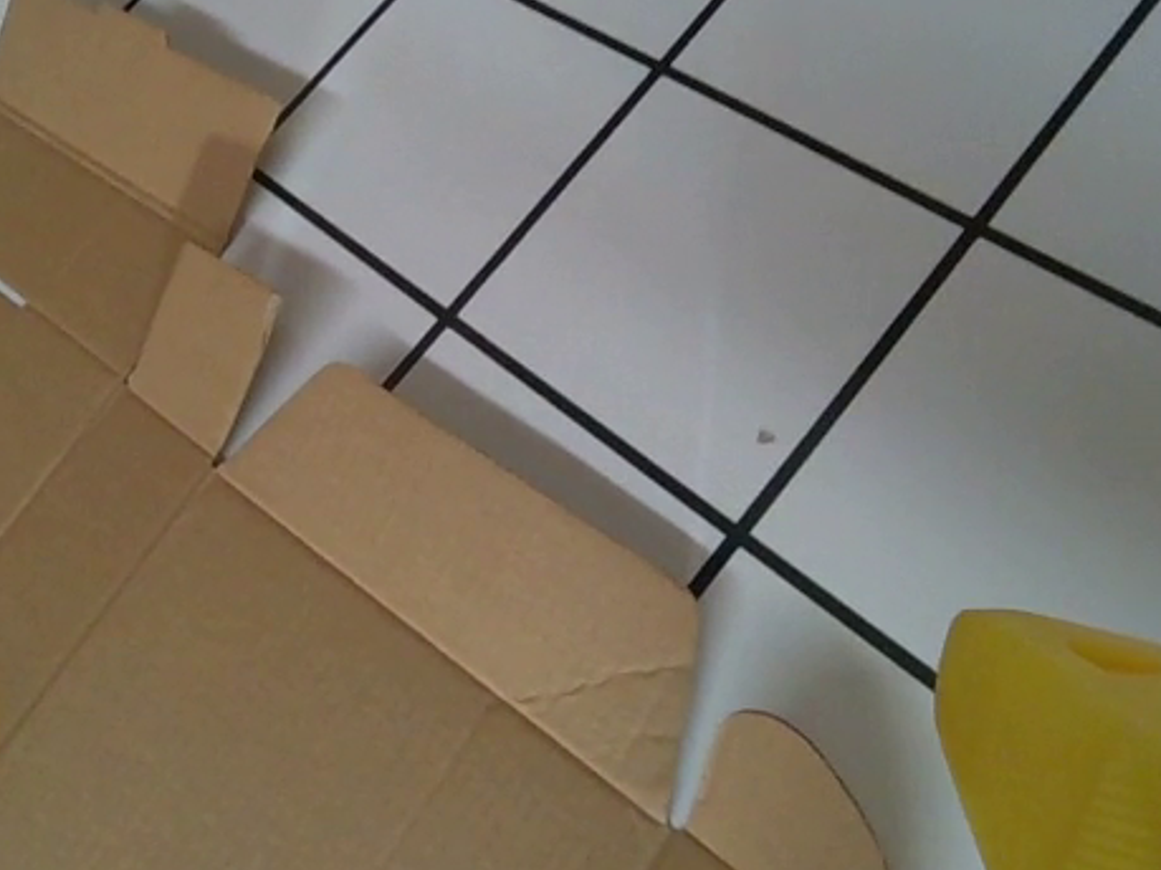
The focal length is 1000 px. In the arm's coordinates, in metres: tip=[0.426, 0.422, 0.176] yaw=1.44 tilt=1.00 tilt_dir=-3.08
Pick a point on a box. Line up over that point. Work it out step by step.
Box: pixel (330, 661)
Where the gripper would land: (653, 780)
Offset right in the picture: about -0.080 m
Offset up in the picture: about 0.031 m
Picture right, in the arm's axes = (cos(yaw), sin(yaw)) = (cos(1.44), sin(1.44)) = (0.130, 0.991)
Picture up, in the arm's axes = (-sin(yaw), cos(yaw)) = (-0.991, 0.130)
Move = offset right * picture right + offset up * picture up = -0.080 * (0.130, 0.991) + 0.031 * (-0.991, 0.130) = (-0.041, -0.075) m
Target = tip + move = (0.426, 0.422) + (-0.041, -0.075) = (0.385, 0.347) m
Distance to move = sqrt((-0.041)^2 + (-0.075)^2) = 0.085 m
Lined up to begin with (within 0.02 m)? 0.085 >= 0.02, so no
